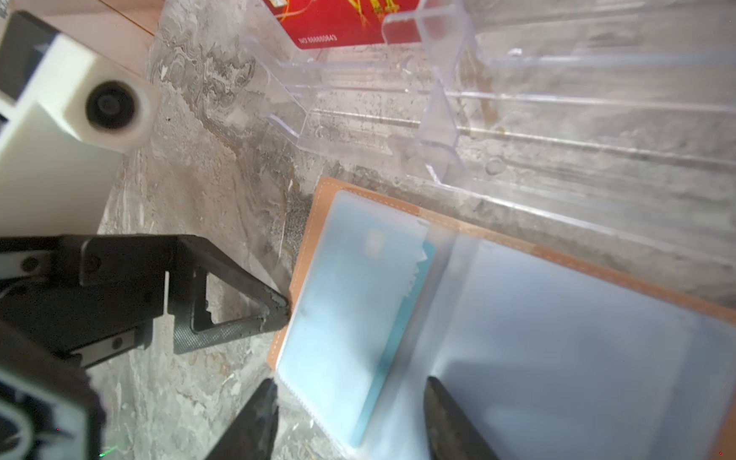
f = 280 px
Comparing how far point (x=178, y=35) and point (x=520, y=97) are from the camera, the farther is point (x=178, y=35).
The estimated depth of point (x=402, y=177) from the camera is 134 mm.
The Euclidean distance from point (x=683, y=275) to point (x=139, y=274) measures 209 mm.
